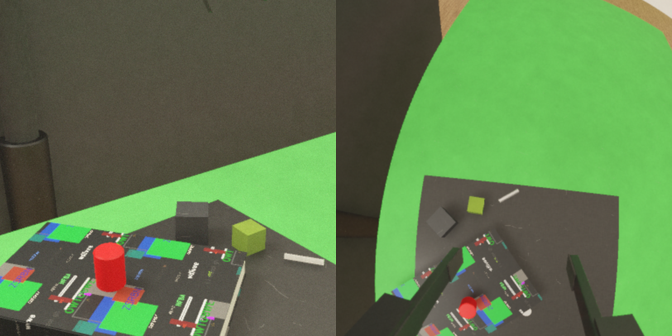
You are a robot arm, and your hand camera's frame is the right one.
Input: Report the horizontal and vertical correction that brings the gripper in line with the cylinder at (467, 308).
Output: left: 4 inches and down: 7 inches
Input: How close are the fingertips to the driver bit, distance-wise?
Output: 12 inches
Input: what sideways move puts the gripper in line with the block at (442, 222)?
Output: left: 6 inches
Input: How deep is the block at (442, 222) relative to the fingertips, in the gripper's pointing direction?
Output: 9 inches
